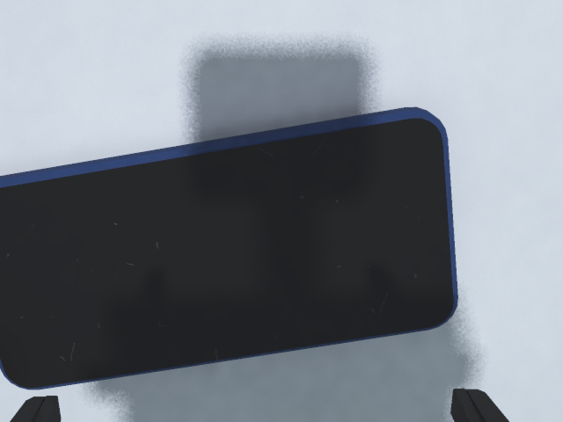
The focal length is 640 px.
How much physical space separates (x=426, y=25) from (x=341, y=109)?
0.033 meters

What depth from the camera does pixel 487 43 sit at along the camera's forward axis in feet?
0.612

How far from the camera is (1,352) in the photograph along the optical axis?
201mm

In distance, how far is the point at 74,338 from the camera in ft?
0.660

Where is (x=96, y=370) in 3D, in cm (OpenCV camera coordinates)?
(-6.0, 5.2, 20.6)

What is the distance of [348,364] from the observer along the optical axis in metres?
0.220

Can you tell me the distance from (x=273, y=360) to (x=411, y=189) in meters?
0.075

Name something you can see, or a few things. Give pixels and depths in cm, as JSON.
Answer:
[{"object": "phone", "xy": [213, 249], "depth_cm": 19.4}]

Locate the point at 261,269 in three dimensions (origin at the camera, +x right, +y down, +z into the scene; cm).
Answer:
(-0.6, 1.8, 19.7)

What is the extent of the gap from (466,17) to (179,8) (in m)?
0.081

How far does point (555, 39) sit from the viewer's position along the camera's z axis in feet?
0.615

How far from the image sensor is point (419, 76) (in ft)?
0.618

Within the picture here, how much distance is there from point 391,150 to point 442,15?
4.0 centimetres

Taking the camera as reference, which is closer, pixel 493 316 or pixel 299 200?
pixel 299 200

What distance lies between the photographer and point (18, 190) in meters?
0.184

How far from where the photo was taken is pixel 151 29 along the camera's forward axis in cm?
17.9
